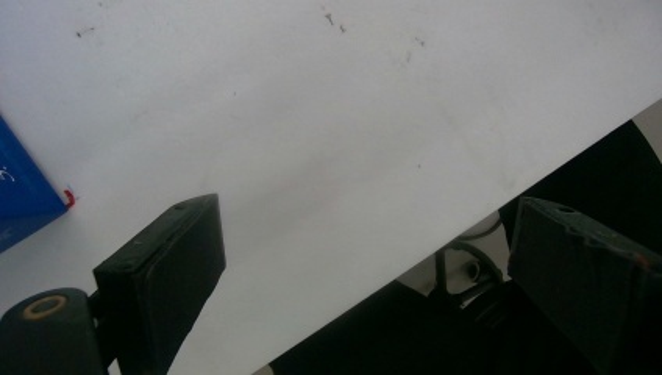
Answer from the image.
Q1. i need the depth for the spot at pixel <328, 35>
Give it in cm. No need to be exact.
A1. 21 centimeters.

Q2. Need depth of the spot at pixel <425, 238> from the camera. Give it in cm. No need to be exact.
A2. 22 centimeters.

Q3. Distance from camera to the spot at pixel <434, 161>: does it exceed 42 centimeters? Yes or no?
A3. No.

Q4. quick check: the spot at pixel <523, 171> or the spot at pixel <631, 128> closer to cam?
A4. The spot at pixel <523, 171>.

